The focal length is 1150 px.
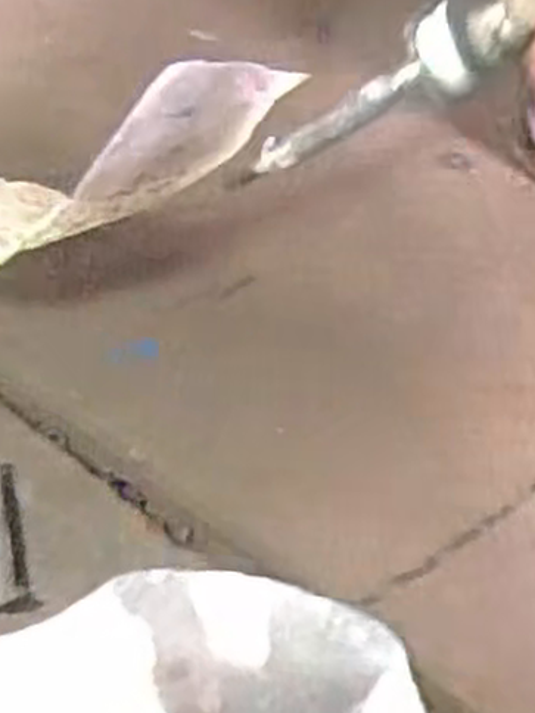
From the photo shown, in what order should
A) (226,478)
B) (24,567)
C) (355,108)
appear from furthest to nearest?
(226,478) > (24,567) > (355,108)

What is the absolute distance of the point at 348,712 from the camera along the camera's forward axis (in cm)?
25.5

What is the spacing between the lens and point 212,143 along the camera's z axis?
1.890 ft

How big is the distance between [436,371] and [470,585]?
0.124m

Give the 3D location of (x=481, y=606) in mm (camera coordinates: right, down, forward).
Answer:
(101, 119, 566)

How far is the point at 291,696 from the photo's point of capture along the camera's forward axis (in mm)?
265

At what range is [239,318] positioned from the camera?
2.150 ft

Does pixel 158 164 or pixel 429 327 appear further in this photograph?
pixel 429 327

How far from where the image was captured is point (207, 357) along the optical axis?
64.2 centimetres

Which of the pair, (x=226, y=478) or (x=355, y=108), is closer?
(x=355, y=108)

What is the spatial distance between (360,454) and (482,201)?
0.575ft

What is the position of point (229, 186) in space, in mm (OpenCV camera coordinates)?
(-23, -102, 684)

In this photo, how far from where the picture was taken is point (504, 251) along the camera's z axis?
2.211 ft

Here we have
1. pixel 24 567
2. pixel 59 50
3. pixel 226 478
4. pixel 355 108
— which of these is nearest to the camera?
pixel 355 108

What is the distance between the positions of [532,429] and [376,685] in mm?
391

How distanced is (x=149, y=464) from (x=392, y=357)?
0.492 feet

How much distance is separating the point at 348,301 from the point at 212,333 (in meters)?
0.080

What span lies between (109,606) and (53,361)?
343 millimetres

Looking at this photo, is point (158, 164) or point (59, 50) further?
point (59, 50)

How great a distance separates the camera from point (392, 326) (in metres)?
0.654

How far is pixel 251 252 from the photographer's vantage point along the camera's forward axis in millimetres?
671

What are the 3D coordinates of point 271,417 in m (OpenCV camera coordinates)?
(0.002, 0.033, 0.624)

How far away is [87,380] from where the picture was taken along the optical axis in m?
0.624
